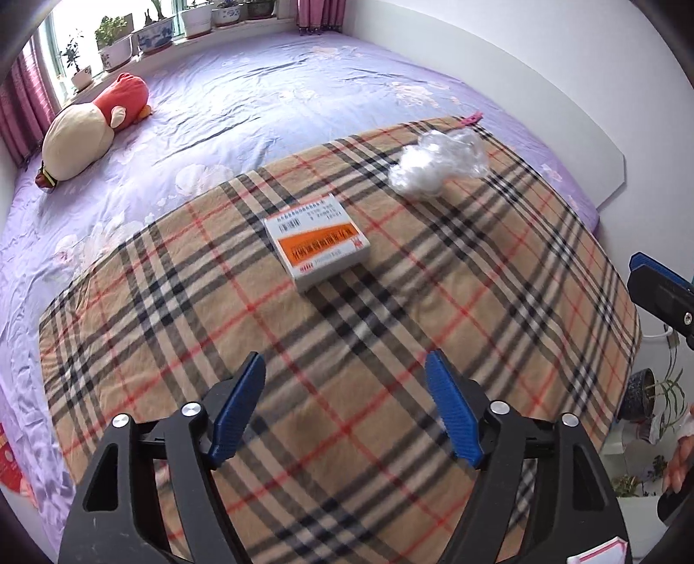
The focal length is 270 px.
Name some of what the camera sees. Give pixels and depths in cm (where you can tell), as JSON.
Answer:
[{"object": "plaid blanket", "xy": [347, 347], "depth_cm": 14.5}, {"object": "orange-and-white box", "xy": [319, 241], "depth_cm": 15.5}, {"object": "crumpled clear plastic bag", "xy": [438, 163]}]

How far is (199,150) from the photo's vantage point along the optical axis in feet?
1.831

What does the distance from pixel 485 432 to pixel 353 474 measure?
0.273ft

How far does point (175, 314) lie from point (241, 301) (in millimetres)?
46

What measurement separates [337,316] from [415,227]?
90mm

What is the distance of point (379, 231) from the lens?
0.604 feet

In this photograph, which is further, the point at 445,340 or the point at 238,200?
the point at 238,200

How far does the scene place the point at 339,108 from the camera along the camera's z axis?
0.701 meters

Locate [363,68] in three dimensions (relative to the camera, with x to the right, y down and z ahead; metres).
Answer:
(0.082, -0.981, 0.908)

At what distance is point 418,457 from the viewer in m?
0.121

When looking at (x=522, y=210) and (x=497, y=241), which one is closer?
(x=497, y=241)

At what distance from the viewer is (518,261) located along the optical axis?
187 mm

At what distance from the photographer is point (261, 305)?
0.496 ft

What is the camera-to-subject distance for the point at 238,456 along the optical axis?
0.366 feet

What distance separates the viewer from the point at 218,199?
18.5 centimetres

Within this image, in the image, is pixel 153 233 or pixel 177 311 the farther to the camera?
pixel 153 233

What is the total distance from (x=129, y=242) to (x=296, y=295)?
149mm

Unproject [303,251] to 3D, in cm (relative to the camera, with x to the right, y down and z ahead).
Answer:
(-2.4, -2.0, 15.1)
